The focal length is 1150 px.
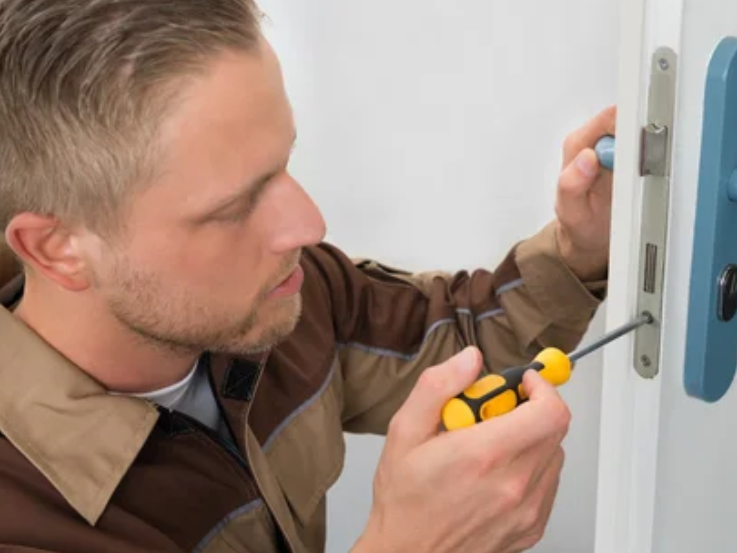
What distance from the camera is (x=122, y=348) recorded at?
980mm

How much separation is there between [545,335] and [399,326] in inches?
6.1

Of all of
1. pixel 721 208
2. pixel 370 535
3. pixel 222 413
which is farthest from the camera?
pixel 222 413

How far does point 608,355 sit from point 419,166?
628 millimetres

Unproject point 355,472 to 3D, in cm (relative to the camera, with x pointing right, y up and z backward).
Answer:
(-2, -26, -153)

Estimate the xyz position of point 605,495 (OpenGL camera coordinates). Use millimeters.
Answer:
(153, -142, -739)

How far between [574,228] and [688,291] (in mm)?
304

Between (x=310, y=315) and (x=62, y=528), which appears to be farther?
(x=310, y=315)

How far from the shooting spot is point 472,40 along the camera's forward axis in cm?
121

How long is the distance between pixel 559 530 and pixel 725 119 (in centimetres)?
85

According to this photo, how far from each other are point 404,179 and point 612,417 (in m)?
0.65

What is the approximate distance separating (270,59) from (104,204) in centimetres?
18

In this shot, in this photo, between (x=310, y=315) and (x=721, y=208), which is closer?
(x=721, y=208)

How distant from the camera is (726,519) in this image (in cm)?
81

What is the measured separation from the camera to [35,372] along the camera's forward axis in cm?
91

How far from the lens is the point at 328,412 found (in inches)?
44.1

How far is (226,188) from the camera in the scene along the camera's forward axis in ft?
2.87

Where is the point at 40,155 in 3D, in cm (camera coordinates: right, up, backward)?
(-26, 9, -91)

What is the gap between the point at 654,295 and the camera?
70 cm

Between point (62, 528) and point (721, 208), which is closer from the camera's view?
point (721, 208)

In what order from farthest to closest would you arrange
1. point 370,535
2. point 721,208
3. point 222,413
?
point 222,413
point 370,535
point 721,208

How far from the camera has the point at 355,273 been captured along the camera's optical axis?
3.83ft

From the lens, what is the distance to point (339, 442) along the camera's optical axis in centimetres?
114
